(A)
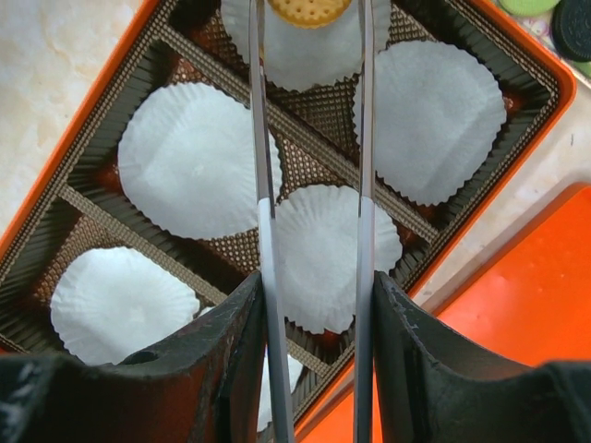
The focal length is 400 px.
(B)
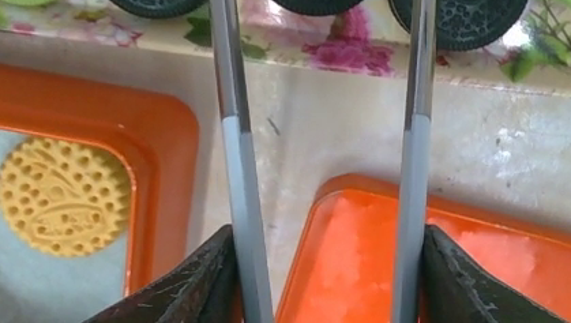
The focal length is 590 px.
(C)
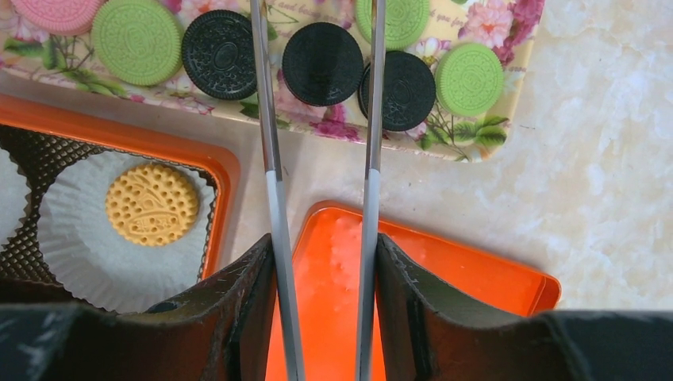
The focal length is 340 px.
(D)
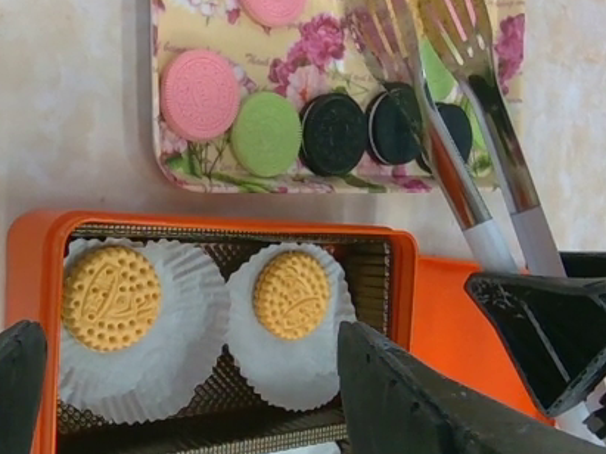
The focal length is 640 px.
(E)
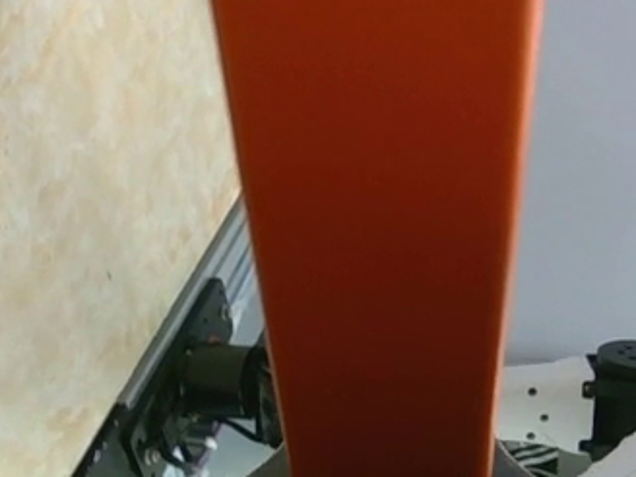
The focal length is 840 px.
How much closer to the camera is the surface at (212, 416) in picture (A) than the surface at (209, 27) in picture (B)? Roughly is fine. 0.14 m
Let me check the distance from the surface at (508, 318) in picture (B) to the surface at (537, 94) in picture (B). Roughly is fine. 0.14 m
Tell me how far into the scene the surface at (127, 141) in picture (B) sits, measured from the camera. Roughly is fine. 0.17 m
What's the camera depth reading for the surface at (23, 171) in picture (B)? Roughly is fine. 0.22 m
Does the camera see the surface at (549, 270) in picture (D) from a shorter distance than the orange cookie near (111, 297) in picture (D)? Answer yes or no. no
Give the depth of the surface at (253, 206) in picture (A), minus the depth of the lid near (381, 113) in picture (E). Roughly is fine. 0.20 m
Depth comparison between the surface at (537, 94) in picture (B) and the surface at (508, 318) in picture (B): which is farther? the surface at (537, 94) in picture (B)
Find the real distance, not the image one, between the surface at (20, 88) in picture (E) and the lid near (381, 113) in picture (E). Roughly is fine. 0.48 m
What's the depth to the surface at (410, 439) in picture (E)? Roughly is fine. 0.08 m
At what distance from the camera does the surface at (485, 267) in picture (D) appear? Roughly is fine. 0.34 m
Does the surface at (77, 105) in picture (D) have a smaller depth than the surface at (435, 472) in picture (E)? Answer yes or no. no
